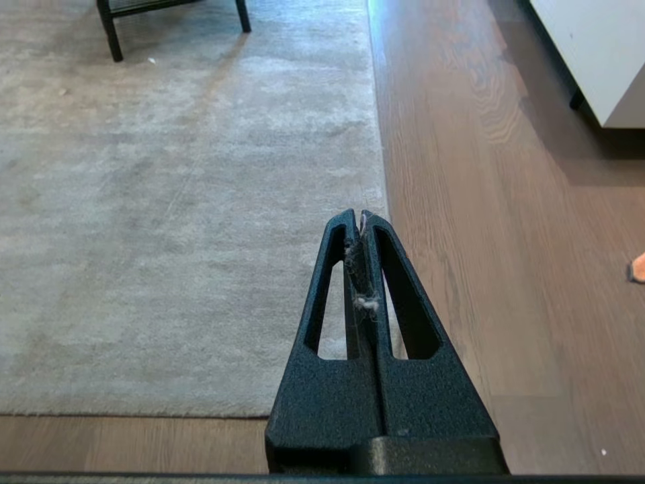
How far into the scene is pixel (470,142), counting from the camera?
109.3 centimetres
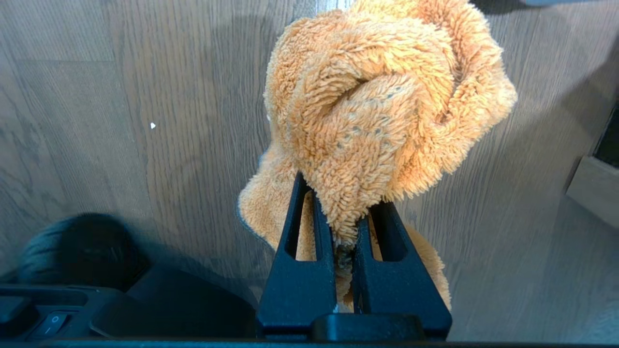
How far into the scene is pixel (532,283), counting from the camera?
50.3 centimetres
